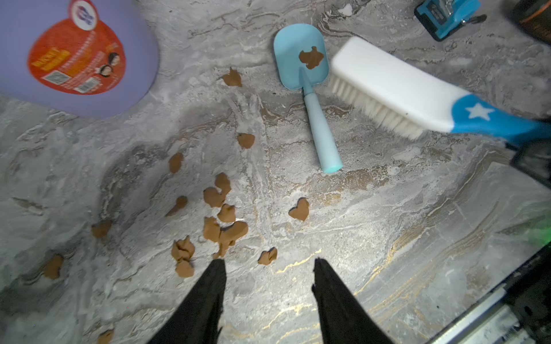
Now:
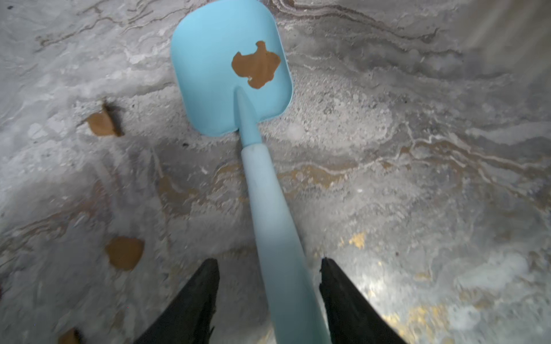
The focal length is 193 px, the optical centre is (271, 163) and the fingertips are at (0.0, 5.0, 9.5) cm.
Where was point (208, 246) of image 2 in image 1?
[286, 140]
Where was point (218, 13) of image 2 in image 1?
[295, 30]
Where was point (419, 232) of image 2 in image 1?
[379, 137]
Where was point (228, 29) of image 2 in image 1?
[298, 38]
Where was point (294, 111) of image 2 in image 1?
[327, 82]
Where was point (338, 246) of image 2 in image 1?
[344, 141]
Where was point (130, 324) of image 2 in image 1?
[249, 171]
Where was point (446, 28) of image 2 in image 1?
[399, 49]
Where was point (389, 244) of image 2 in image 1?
[366, 141]
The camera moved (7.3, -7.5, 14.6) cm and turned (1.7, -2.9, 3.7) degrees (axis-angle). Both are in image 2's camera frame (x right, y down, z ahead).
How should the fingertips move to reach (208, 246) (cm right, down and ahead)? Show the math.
Same point in image 1: (286, 140)
Lens distortion: small, but non-square pixels can throw off triangulation
Depth ≈ 12.4 cm
Right of the camera ≈ -4.1 cm
Down from the camera ≈ 5.1 cm
Offset = (right, down, depth) - fingertips = (-4.1, 5.1, 12.4) - (0.0, 5.0, 9.5) = (-4.1, 0.1, 2.9) cm
Between the fingers? no
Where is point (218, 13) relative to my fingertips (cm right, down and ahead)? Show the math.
Same point in image 1: (295, 30)
Lens distortion: small
With the camera's turn undone = (295, 30) rotated by (-1.7, 2.9, -3.7) degrees = (296, 36)
Shift in x = 296 - 218 = 78 px
Pixels from centre = 296 - 271 = 25 px
Depth = (focal length × move right - pixels from centre × move ahead) / shift = (193 × 7.3 - 25 × 14.6) / 78 = (1408.9 - 365) / 78 = 1043.9 / 78 = 13.4 cm
Right of the camera ≈ -3.7 cm
Down from the camera ≈ -9.8 cm
Offset = (right, down, depth) - fingertips = (-3.7, -9.8, 13.4) - (0.0, 5.0, 9.5) = (-3.7, -14.8, 3.9) cm
Between the fingers? no
